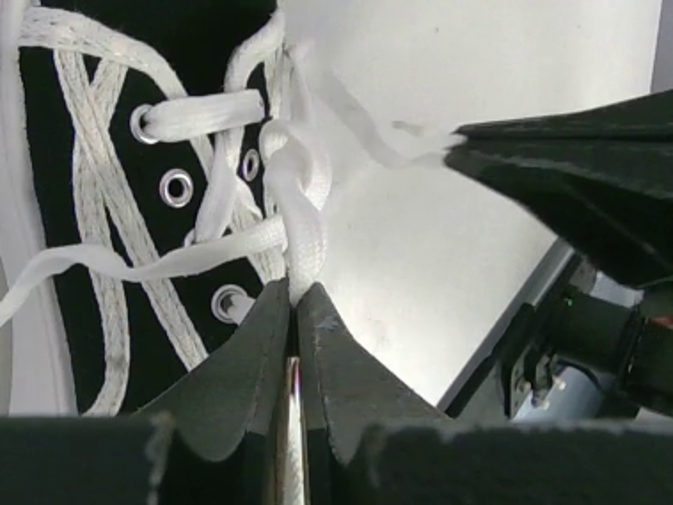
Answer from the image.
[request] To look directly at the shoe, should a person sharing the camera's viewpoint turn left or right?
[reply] left
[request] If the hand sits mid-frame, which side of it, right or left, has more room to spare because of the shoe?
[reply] right
